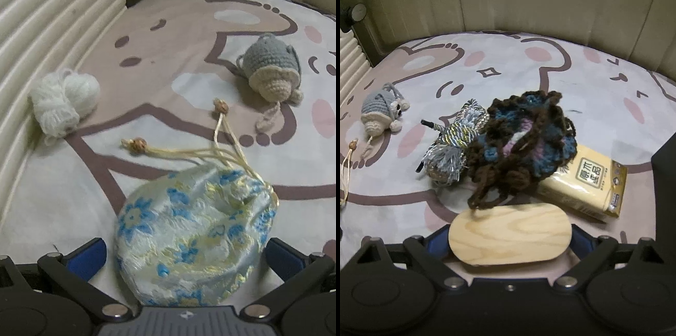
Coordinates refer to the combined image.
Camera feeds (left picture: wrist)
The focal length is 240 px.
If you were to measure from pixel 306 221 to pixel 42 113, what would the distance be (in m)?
0.223

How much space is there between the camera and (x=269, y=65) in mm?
173

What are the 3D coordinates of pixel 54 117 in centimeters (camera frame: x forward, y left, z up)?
(18.1, 9.4, 4.2)

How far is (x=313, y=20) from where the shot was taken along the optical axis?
0.920ft

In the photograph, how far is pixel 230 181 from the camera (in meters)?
0.133

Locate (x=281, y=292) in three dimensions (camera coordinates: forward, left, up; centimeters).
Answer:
(6.4, -3.6, -4.0)

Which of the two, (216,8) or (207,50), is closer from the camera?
(207,50)

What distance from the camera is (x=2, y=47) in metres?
0.147

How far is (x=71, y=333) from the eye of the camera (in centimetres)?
4.7

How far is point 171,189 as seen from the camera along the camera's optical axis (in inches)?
5.61

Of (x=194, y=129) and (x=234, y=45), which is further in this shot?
(x=234, y=45)

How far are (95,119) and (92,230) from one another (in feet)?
0.335

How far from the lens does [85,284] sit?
0.074 metres

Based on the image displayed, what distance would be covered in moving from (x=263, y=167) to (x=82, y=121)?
0.163 meters

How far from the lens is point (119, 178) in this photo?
0.179 metres

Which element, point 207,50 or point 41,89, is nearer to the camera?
point 41,89

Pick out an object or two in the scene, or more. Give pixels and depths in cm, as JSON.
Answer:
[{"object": "bed", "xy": [300, 154], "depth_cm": 17.7}]

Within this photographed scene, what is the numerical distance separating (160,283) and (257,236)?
0.055 meters
